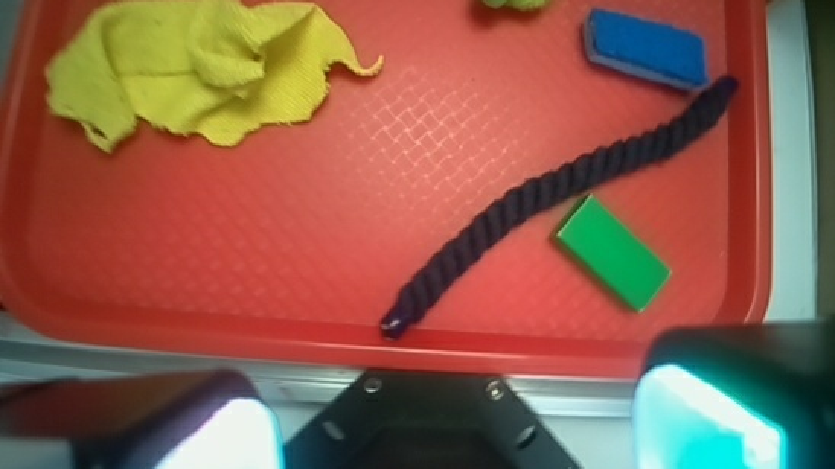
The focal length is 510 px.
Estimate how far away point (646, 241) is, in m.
0.279
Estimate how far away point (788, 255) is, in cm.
29.9
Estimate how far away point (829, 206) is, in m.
0.297
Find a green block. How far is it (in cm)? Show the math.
Pixel: (611, 255)
Opposite edges: (570, 215), (657, 294)
Span in pixels = sqrt((657 - 570)^2 + (294 - 215)^2) = 118 px
Actual span ≈ 6.3 cm
Distance from the camera = focal length * actual span / span in pixels = 510 * 6.3 / 118 = 27.2 cm
